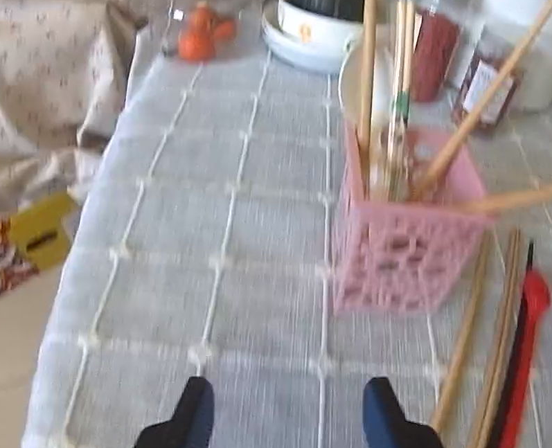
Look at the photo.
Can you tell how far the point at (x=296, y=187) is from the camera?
About 340mm from the camera.
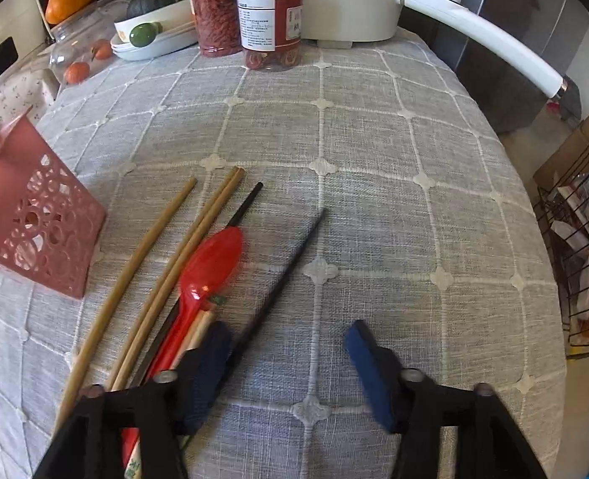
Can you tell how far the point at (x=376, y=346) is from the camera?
About 90mm from the camera.
